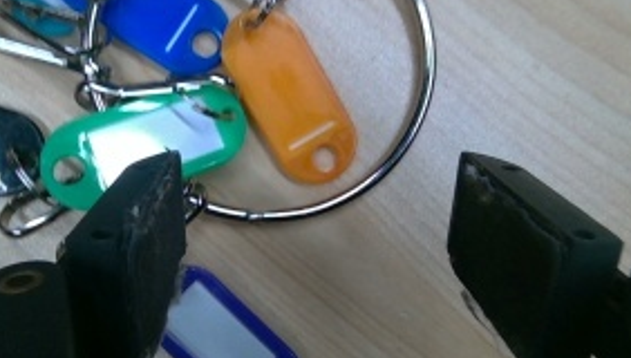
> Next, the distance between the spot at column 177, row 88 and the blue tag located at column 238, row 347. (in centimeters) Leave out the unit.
6.5
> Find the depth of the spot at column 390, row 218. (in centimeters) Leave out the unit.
13.2
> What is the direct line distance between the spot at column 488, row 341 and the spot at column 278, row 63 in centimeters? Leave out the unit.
9.3
